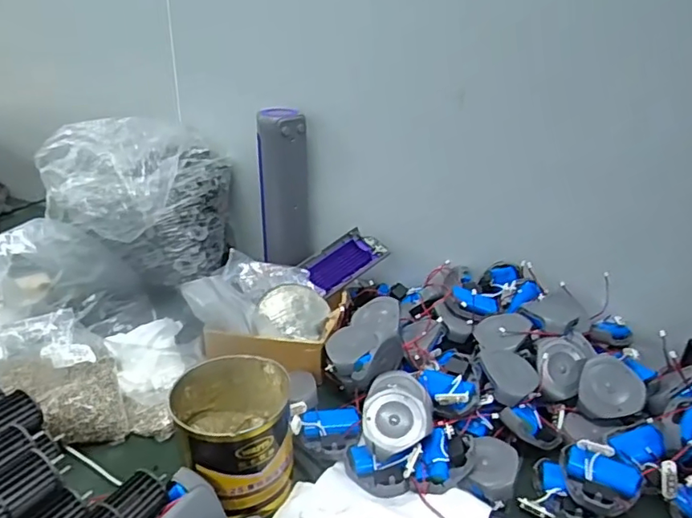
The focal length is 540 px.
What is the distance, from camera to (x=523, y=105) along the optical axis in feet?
3.357

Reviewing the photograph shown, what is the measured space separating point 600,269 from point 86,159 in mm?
905

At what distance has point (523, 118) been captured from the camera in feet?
3.356

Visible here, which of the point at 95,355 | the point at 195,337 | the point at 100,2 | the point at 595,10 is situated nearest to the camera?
the point at 95,355

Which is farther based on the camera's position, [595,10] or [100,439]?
[595,10]

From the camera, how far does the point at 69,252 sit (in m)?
0.829

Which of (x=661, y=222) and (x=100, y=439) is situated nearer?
(x=100, y=439)

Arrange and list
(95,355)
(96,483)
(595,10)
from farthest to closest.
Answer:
(595,10), (95,355), (96,483)

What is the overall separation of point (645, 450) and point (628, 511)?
0.284 feet

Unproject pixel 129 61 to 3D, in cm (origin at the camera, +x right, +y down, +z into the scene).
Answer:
(-58.7, -53.7, 147.0)

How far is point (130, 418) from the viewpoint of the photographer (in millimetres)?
657

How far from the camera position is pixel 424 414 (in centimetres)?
60.0

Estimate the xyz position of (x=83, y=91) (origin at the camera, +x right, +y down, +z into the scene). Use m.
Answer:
(-0.716, -0.458, 1.475)

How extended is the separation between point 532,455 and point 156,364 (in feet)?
1.642

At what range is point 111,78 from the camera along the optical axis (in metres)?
1.478

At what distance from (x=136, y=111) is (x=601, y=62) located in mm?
1184

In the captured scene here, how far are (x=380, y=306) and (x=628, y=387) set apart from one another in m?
0.322

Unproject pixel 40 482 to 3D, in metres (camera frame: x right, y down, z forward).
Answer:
(-0.262, 0.192, 0.464)

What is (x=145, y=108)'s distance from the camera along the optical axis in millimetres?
1505

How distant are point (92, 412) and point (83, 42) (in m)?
1.175

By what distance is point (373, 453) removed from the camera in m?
0.587

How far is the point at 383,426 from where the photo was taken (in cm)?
58.7
